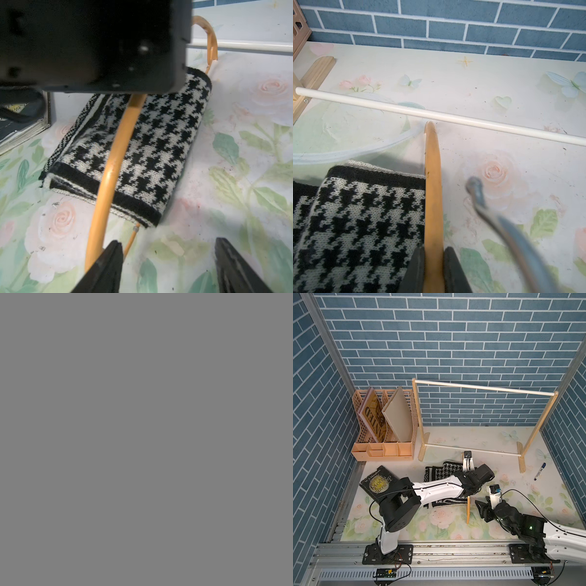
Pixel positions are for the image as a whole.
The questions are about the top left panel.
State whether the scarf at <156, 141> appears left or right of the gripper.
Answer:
Left.
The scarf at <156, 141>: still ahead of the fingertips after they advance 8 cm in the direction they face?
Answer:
Yes.
